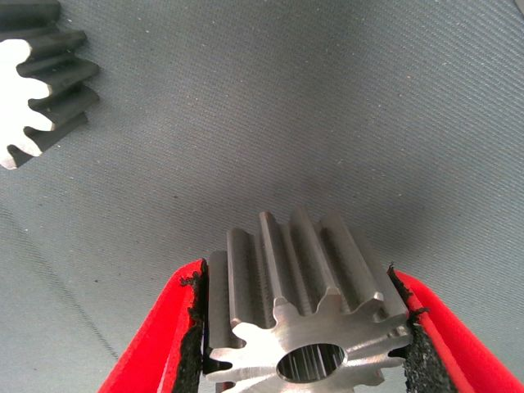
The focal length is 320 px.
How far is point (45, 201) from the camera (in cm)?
11.1
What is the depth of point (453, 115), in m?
0.103
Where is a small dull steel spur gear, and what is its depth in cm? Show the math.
Location: (308, 314)
Opposite edges: (209, 300), (402, 300)
Span in pixels = 402 − 209 = 193 px
Real span ≈ 4.4 cm
Depth = focal length × real span ÷ span in pixels = 320 × 4.4 ÷ 193 = 7.3 cm
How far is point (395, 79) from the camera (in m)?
0.096
